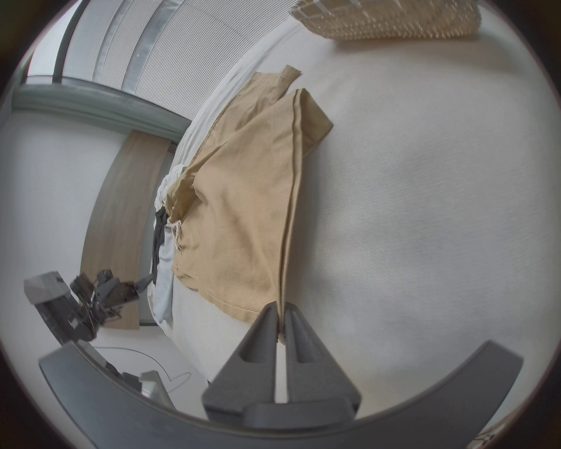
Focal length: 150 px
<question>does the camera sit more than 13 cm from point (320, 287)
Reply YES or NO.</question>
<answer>NO</answer>
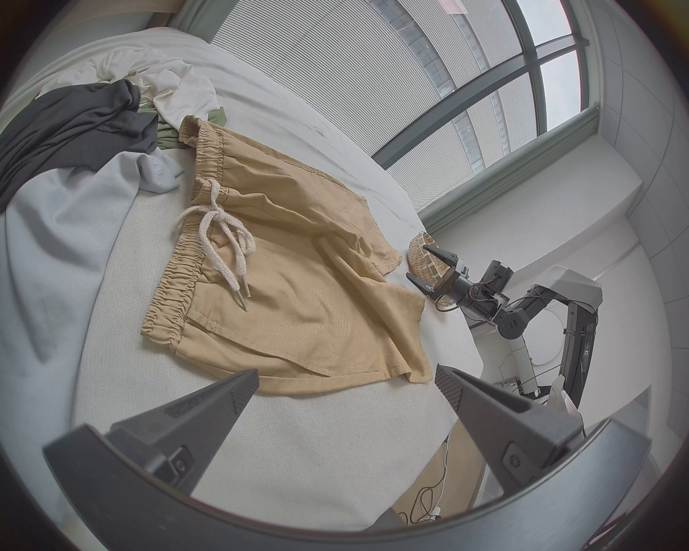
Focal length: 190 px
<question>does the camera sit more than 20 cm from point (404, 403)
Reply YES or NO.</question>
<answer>YES</answer>
